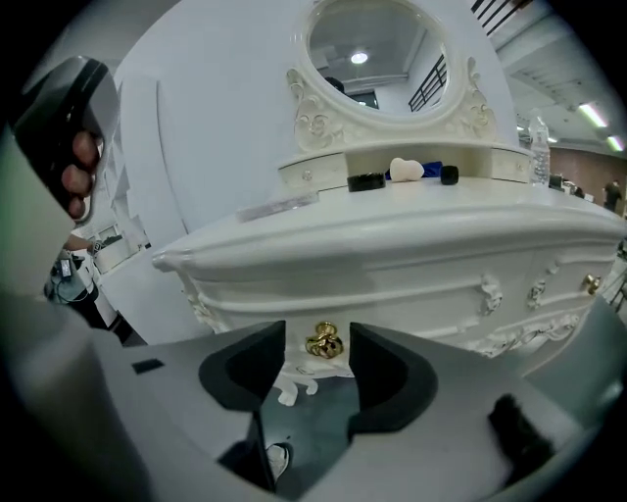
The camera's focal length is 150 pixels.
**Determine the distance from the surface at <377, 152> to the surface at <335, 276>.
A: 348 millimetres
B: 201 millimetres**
A

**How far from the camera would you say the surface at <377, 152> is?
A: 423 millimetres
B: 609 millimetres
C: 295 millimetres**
C

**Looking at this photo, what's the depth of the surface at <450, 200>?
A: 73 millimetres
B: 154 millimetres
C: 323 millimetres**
A

